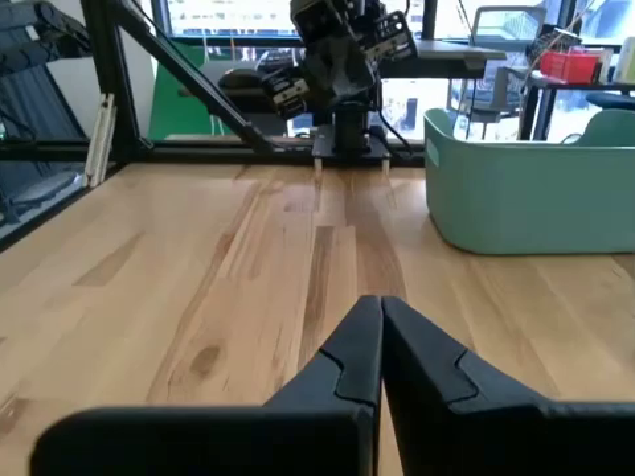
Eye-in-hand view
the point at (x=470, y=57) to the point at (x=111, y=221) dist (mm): 879
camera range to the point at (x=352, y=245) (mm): 461
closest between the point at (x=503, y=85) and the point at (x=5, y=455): point at (x=5, y=455)
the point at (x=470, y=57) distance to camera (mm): 998
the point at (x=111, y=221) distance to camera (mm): 516
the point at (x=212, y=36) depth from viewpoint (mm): 3281
